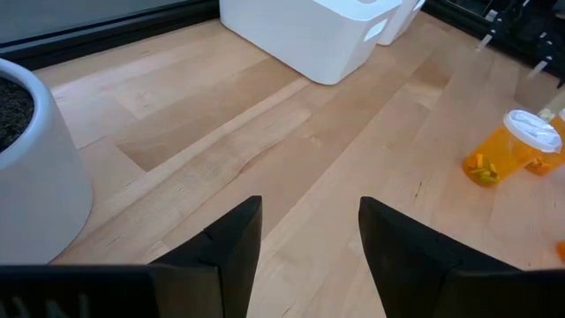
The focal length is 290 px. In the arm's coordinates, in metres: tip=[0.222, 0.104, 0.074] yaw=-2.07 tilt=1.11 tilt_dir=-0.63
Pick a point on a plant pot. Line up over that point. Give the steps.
Plant pot: pixel (46, 185)
Where the gripper would land: (265, 286)
Gap right in the image ≈ -0.111 m
Gap up in the image ≈ 0.018 m
Image right, in the arm's axes = (cos(yaw), sin(yaw)) = (cos(-2.07), sin(-2.07)) = (-0.479, -0.878)
Image up, in the arm's axes = (-sin(yaw), cos(yaw)) = (0.878, -0.479)
Move = gap right × image right + gap up × image up = -0.111 × (-0.479, -0.878) + 0.018 × (0.878, -0.479) = (0.069, 0.089) m
New position = tip + move = (0.222, 0.104) + (0.069, 0.089) = (0.291, 0.193) m
Distance to move = √(0.069² + 0.089²) = 0.113 m
Lined up before the move (within 0.02 m)? 0.113 ≥ 0.02, so no
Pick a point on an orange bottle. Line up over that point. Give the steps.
Orange bottle: pixel (524, 138)
Where the gripper would land: (265, 286)
Gap right in the image ≈ 0.200 m
Gap up in the image ≈ 0.114 m
Image right, in the arm's axes = (cos(yaw), sin(yaw)) = (cos(-2.07), sin(-2.07)) = (-0.479, -0.878)
Image up, in the arm's axes = (-sin(yaw), cos(yaw)) = (0.878, -0.479)
Move = gap right × image right + gap up × image up = 0.200 × (-0.479, -0.878) + 0.114 × (0.878, -0.479) = (0.004, -0.230) m
New position = tip + move = (0.222, 0.104) + (0.004, -0.230) = (0.226, -0.126) m
Distance to move = √(0.004² + (-0.230)²) = 0.230 m
Lined up before the move (within 0.02 m)? 0.230 ≥ 0.02, so no
